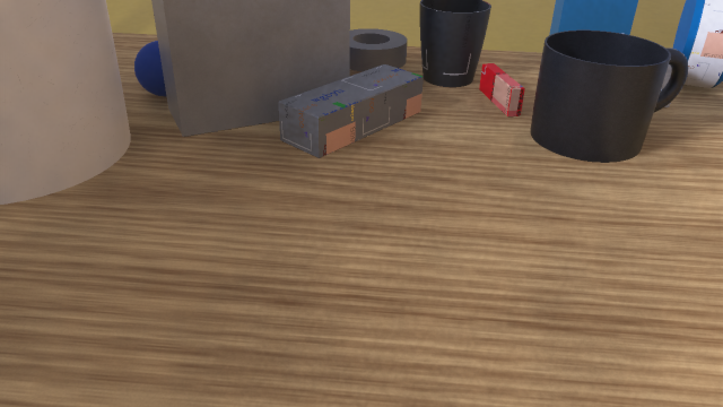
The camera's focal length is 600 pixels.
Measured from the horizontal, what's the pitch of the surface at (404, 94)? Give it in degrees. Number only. 90
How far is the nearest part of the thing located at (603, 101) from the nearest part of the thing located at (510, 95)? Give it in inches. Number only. 0.5
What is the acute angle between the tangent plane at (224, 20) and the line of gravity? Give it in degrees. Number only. 0
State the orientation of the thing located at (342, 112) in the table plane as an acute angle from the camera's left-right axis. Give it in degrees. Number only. 48
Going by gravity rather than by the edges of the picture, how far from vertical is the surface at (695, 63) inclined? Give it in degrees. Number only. 21
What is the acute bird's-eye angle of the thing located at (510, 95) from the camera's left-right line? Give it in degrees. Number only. 78
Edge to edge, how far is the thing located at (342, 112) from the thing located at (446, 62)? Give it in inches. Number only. 1.9
